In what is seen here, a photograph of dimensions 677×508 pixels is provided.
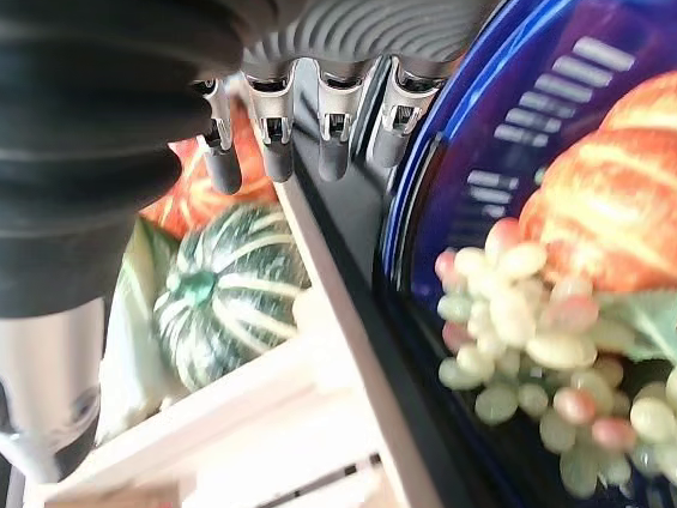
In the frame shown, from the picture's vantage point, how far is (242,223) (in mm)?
378

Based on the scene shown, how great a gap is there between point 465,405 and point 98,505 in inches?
15.55

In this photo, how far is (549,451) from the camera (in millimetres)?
279

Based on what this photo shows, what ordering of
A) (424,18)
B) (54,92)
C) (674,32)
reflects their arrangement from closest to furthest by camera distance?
(54,92) < (424,18) < (674,32)

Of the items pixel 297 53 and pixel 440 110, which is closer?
pixel 297 53

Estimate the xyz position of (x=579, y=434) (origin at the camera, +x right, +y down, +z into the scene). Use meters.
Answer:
(0.164, 0.123, 0.267)

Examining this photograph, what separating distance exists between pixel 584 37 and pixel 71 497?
0.601m

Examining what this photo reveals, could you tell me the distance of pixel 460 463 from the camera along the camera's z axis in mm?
261

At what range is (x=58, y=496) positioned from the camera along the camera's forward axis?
0.353 m

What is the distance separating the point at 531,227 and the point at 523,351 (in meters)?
0.093

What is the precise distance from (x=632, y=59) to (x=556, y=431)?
0.260 metres

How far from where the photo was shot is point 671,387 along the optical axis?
25.1cm

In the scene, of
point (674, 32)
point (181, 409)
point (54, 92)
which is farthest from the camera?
point (181, 409)

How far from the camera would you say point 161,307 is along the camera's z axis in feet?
1.354

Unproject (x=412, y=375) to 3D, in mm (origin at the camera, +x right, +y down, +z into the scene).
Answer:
(57, 94, 294)

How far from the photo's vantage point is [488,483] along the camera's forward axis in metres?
0.261

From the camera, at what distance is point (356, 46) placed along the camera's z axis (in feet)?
0.267

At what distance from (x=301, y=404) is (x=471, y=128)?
0.967 feet

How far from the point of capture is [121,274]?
1.409 ft

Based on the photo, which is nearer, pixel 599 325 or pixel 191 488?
pixel 599 325

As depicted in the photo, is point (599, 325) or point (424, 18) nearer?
point (424, 18)

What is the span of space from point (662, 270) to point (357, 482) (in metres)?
0.298

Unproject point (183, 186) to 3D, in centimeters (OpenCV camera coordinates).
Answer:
(-19.0, -8.3, 45.2)
